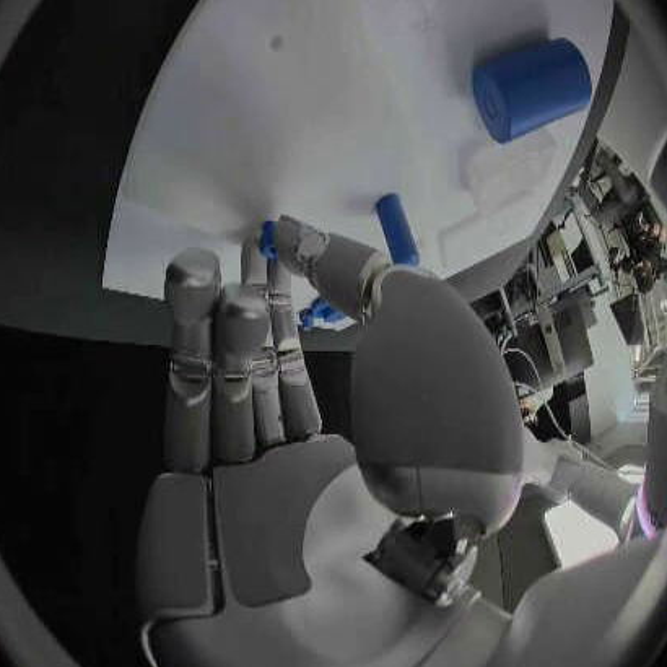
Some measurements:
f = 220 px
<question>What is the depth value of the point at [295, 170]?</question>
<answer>9.7 cm</answer>
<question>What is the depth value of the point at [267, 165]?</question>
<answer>8.9 cm</answer>
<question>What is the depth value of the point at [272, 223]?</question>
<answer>11.7 cm</answer>
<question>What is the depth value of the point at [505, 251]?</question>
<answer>30.6 cm</answer>
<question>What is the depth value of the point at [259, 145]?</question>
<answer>7.9 cm</answer>
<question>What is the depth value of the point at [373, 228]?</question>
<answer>15.9 cm</answer>
